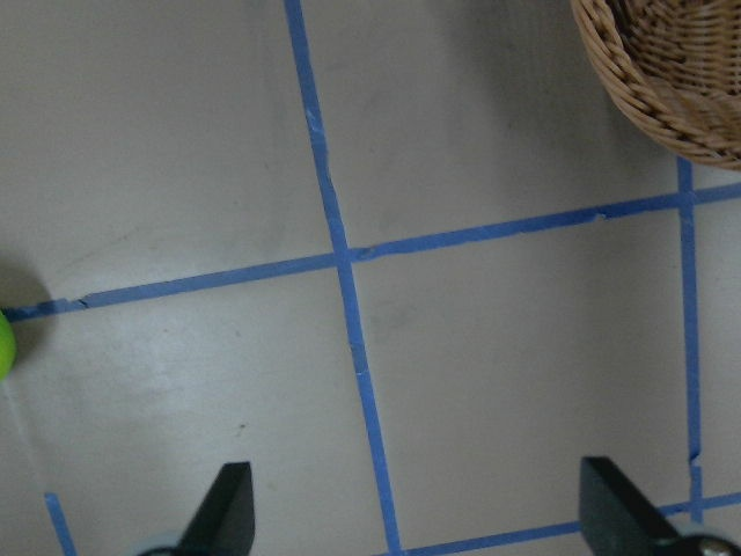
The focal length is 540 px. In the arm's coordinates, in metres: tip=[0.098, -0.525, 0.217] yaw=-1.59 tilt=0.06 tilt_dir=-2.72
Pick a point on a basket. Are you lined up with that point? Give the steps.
Basket: at (665, 57)
Spot straight below the gripper: (382, 309)
Error right in the picture: about 0.179 m
Error up in the picture: about 0.158 m
Picture right, in the arm's axes = (cos(yaw), sin(yaw)) = (cos(-1.59), sin(-1.59)) = (-0.019, -1.000)
Picture up, in the arm's axes = (-sin(yaw), cos(yaw)) = (1.000, -0.019)
Move = error right * picture right + error up * picture up = 0.179 * (-0.019, -1.000) + 0.158 * (1.000, -0.019) = (0.155, -0.182) m
New position = tip + move = (0.098, -0.525) + (0.155, -0.182) = (0.253, -0.707) m
Distance to move = sqrt(0.155^2 + (-0.182)^2) = 0.239 m
Lined up (within 0.02 m)? 0.239 >= 0.02, so no
